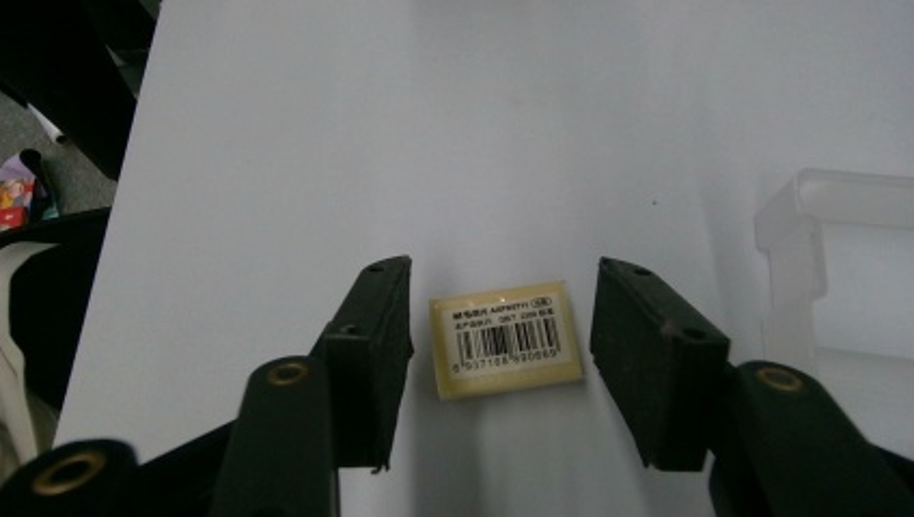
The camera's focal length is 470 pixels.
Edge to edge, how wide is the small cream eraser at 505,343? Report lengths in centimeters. 2.2cm
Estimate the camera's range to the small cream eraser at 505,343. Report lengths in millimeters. 106mm
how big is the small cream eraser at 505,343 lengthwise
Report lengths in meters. 0.031m
